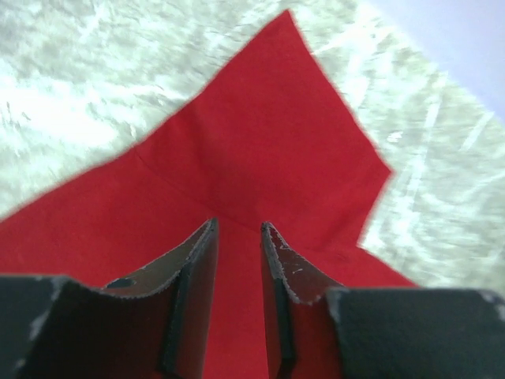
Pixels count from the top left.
Operator: camera to the red cloth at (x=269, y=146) distance pls
a. 13.8 centimetres b. 25.9 centimetres
Robot: b.
Operator: Checking alignment with the red cloth: does the arm go left or right?
a. right b. left
Robot: a.
